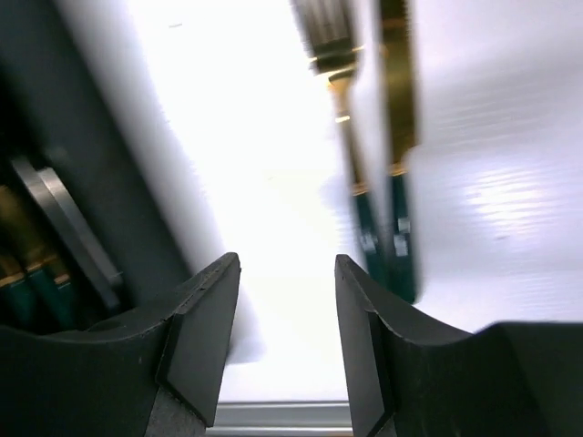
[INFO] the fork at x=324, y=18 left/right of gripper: right
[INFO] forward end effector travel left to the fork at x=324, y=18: 9.1 cm
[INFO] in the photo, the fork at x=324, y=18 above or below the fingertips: above
